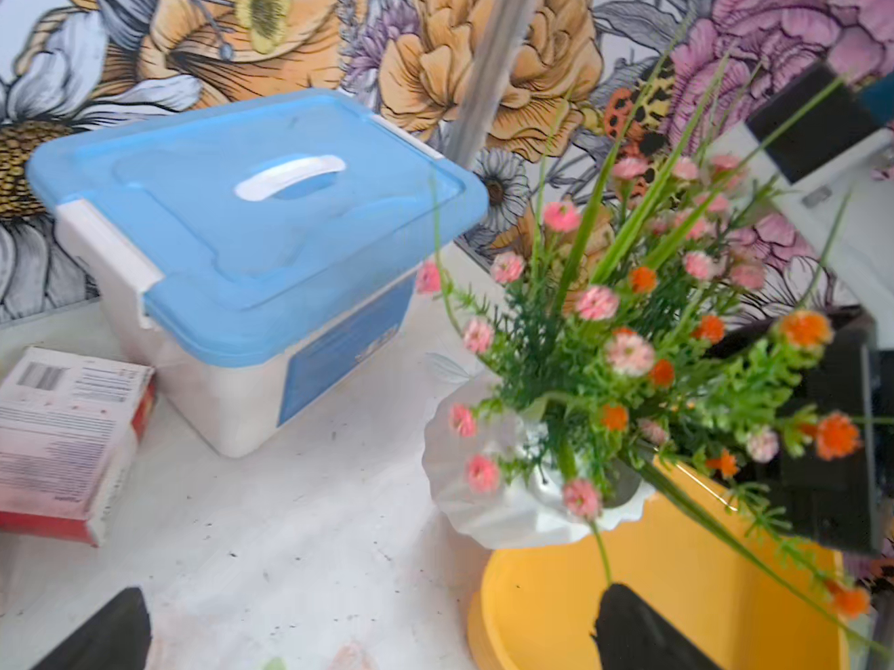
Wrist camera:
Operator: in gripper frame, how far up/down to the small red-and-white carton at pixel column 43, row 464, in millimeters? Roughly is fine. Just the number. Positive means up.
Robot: -125
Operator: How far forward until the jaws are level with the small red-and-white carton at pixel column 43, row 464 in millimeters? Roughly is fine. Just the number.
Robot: 198
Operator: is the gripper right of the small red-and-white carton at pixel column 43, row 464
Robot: Yes.
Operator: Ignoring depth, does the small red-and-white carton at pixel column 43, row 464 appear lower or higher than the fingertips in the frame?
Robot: Higher.
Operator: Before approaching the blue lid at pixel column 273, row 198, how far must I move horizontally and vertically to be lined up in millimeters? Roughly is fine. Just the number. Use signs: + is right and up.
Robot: -83, +30
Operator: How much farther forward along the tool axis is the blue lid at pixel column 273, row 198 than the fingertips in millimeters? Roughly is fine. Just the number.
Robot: 310
